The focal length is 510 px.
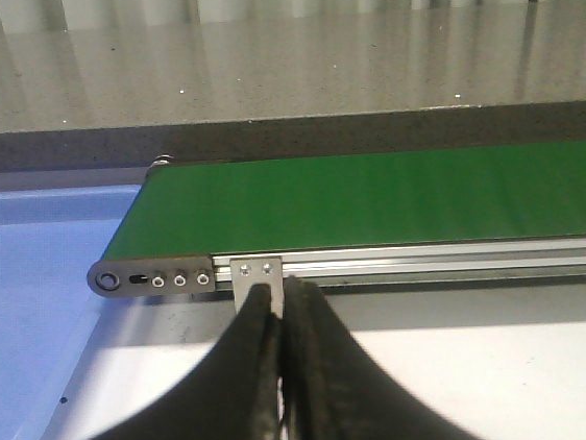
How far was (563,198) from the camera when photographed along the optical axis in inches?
14.50

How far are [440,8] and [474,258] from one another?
893mm

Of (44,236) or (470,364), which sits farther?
(44,236)

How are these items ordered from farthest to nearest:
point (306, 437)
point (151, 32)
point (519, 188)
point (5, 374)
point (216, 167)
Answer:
point (151, 32) > point (216, 167) > point (519, 188) > point (5, 374) > point (306, 437)

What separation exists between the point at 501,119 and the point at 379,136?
11.5cm

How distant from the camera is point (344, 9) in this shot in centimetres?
107.5

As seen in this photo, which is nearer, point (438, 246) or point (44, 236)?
point (438, 246)

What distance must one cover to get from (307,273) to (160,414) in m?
0.27

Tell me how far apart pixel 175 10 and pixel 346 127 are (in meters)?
0.72

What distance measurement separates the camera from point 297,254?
332mm

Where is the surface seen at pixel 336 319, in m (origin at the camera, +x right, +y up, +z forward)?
(0.008, -0.019, 0.099)

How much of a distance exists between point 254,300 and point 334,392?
41 millimetres

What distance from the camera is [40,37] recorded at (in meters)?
1.04

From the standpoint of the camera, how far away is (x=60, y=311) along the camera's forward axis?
1.317 ft

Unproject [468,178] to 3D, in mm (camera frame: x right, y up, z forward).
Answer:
(139, 33, 406)

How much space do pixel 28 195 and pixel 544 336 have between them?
0.48m

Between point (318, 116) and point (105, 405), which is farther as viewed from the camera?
point (318, 116)

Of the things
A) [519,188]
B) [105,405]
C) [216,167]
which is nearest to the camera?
[105,405]

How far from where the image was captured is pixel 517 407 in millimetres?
306

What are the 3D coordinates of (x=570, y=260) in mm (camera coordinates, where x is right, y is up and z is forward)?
(178, -26, 334)

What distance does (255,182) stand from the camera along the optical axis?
0.42 metres

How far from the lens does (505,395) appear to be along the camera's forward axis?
1.028 feet

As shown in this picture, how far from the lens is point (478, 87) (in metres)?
0.54
